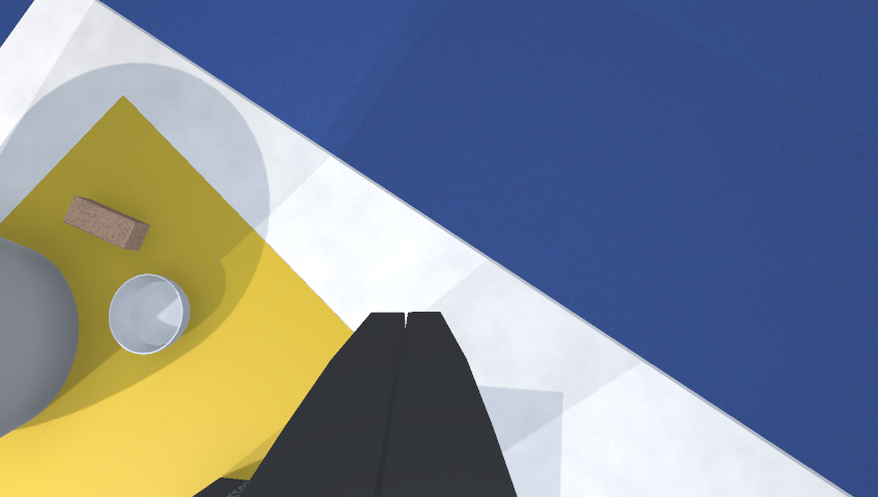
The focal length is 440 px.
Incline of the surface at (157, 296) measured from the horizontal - 0 degrees
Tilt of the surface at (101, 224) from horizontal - 0 degrees
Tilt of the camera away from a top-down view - 8 degrees
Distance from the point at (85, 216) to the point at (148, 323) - 0.09 metres
